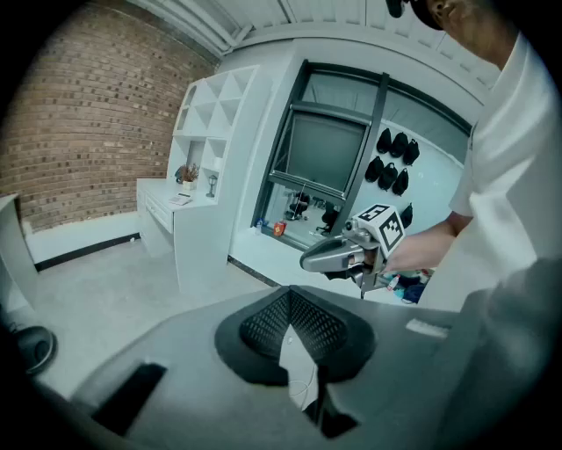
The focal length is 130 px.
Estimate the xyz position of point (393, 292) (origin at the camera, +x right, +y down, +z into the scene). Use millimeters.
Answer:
(1215, 765, 1115)

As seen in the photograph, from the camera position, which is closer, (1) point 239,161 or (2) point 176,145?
(1) point 239,161

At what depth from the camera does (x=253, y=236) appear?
1455 millimetres

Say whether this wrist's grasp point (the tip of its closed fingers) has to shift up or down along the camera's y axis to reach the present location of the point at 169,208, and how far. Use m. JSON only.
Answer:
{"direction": "up", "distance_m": 0.141}

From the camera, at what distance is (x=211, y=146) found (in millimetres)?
966

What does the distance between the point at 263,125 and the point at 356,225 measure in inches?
48.77

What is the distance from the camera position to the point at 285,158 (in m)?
1.376

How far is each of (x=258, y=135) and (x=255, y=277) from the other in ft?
4.738

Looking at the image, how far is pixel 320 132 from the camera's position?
46.45 inches

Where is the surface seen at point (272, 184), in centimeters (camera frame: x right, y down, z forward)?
(-13.4, -46.2, 151.7)

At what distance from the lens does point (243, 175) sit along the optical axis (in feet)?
3.680

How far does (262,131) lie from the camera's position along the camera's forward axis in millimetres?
1060

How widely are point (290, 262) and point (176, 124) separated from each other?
1.964 metres

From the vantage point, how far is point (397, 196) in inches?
40.79

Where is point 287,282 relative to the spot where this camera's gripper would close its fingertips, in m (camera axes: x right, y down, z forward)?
(0.029, 0.560, 1.184)

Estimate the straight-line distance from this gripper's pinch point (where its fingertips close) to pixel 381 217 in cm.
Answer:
17.4

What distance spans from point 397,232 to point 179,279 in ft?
4.199

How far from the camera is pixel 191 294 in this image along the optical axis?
3.060 feet

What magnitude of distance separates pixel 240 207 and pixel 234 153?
536mm

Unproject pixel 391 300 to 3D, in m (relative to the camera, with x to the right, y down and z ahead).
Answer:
(1.117, 0.804, 1.038)

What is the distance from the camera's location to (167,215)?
2.210 ft

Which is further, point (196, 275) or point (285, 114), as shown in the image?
point (285, 114)

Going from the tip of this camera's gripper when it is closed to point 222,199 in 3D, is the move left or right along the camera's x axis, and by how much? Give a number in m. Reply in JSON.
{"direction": "left", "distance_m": 0.505}

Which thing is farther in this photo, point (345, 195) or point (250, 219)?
point (250, 219)

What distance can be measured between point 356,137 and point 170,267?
225.9 centimetres
